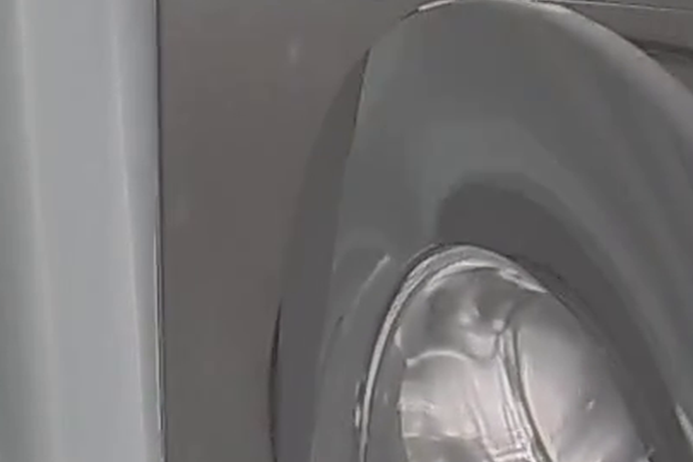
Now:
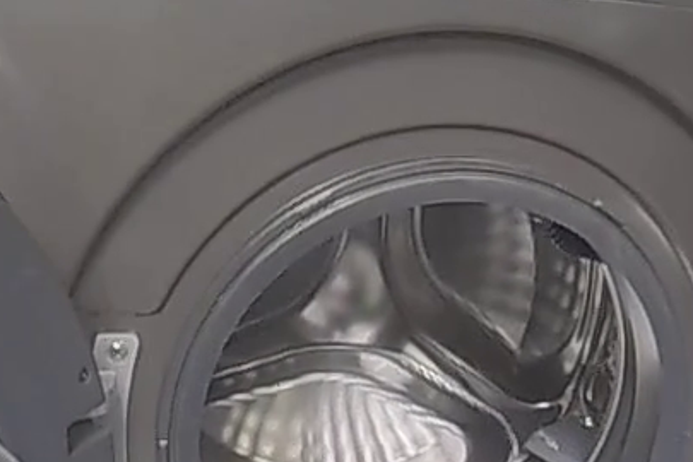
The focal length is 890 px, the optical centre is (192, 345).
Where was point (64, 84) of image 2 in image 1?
[310, 78]
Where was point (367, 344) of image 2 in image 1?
[483, 312]
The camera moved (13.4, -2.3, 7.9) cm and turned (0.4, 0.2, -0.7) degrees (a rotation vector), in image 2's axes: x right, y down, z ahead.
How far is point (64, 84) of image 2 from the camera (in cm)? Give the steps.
In image 1: (310, 78)
Lens distortion: too large to triangulate
Depth ≈ 43.3 cm
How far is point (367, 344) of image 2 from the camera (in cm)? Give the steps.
In image 1: (483, 312)
Lens distortion: too large to triangulate
Depth ≈ 80.0 cm
